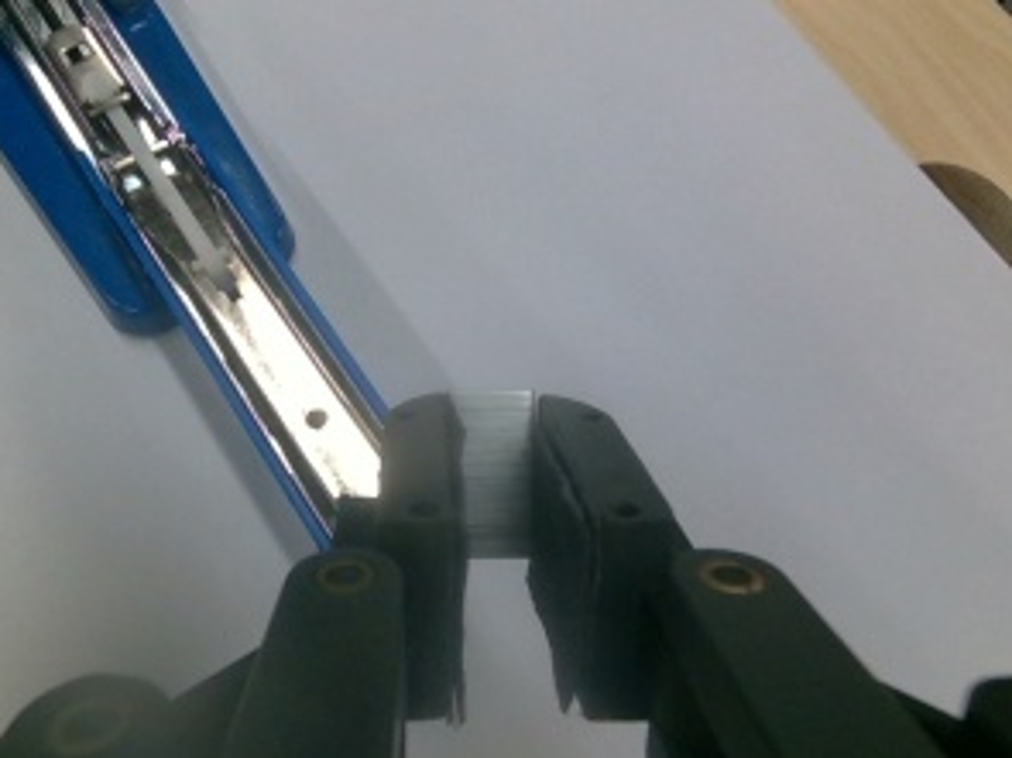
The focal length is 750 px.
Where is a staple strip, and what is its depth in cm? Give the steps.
Position in the image: (495, 468)
Opposite edges: (492, 392), (492, 557)
Size in pixels = 557 − 392 = 165 px
True size ≈ 2.4 cm
Distance = focal length × true size / size in pixels = 750 × 2.4 / 165 = 10.9 cm
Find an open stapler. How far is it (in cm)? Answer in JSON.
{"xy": [162, 224], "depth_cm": 15.7}
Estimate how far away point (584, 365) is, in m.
0.19
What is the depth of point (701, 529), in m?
0.18
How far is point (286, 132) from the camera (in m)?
0.20
